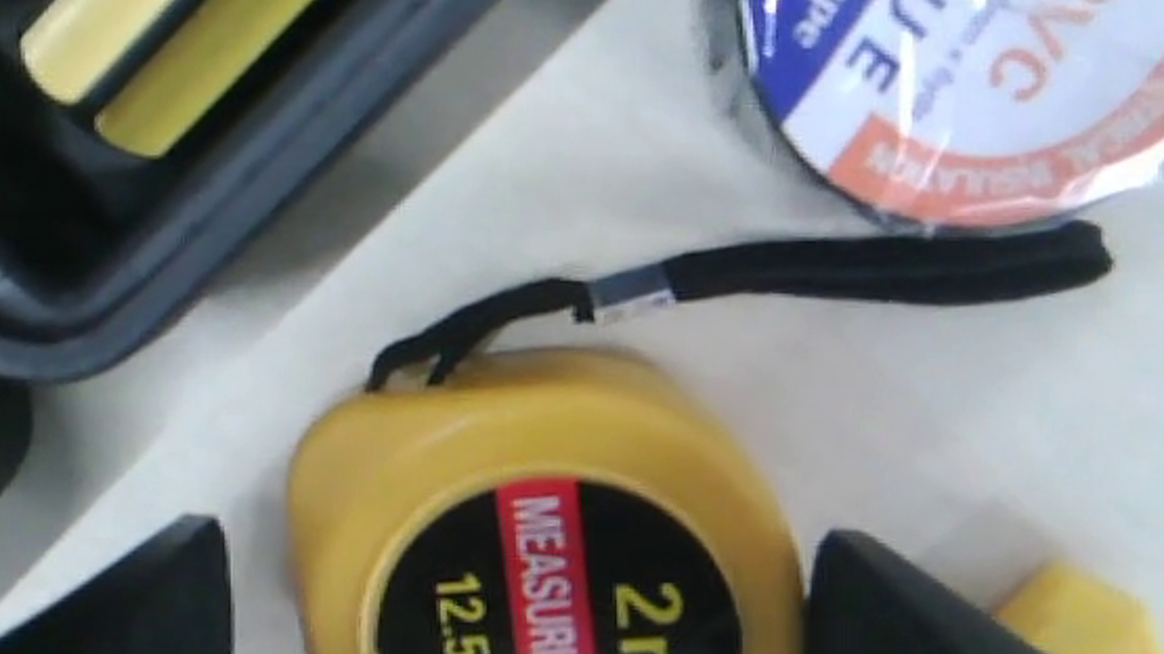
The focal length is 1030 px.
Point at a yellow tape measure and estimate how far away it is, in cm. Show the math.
Position in the image: (546, 615)
Endpoints: (308, 639), (798, 571)
Size in the image = sqrt((798 - 308)**2 + (639 - 571)**2) = 495 px
Physical size ~ 5.5 cm
Distance from the camera = focal length * physical size / size in the image = 1030 * 5.5 / 495 = 11.4 cm
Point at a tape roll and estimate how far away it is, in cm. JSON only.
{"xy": [953, 47], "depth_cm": 10.2}
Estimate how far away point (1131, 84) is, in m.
0.10
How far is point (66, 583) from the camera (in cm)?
13.8
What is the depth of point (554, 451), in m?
0.11
